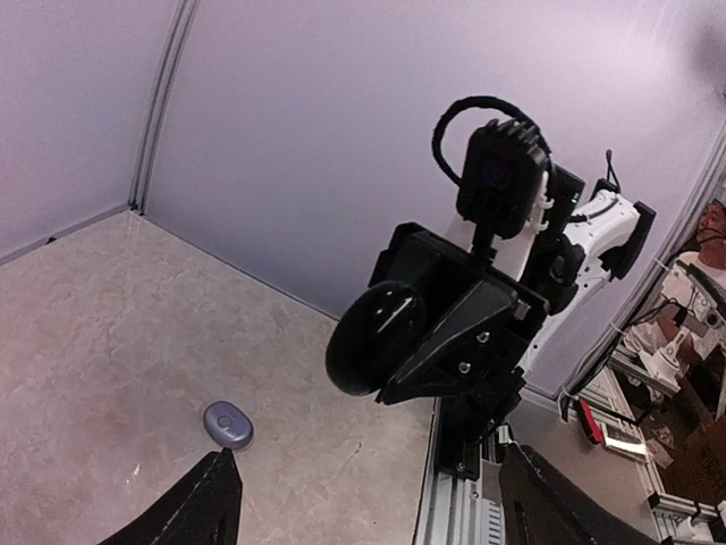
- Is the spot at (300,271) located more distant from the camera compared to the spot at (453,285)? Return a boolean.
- true
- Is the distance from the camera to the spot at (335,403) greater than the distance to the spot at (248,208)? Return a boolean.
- false
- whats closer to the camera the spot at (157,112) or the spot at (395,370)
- the spot at (395,370)
